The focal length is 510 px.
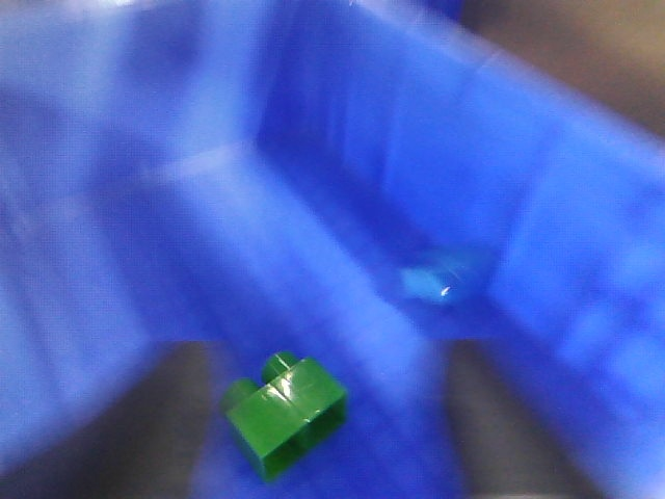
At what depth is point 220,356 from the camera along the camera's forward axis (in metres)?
0.341

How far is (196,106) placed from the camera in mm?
457

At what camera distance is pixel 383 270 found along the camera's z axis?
39.6 centimetres

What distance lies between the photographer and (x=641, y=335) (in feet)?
0.958

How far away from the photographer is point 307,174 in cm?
48.3

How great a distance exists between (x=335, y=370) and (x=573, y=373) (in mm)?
153

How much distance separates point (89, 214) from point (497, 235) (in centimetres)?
32.7

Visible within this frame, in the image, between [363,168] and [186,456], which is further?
[363,168]

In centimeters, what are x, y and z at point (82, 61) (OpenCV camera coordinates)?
(-17.6, -12.2, 38.5)

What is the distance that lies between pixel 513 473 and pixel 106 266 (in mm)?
380

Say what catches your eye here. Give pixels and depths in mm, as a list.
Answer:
- bin (540, 199): 308 mm
- block (442, 282): 365 mm
- green brick (286, 411): 276 mm

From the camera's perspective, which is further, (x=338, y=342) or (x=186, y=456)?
(x=338, y=342)

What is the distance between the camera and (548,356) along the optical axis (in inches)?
13.59

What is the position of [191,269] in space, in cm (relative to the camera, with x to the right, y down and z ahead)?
(-9.8, 3.4, 39.6)

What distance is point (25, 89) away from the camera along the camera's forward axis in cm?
37.1

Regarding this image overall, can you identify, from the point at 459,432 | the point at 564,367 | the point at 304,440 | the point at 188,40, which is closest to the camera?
the point at 459,432

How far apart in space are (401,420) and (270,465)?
85mm

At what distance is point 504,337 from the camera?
1.166ft
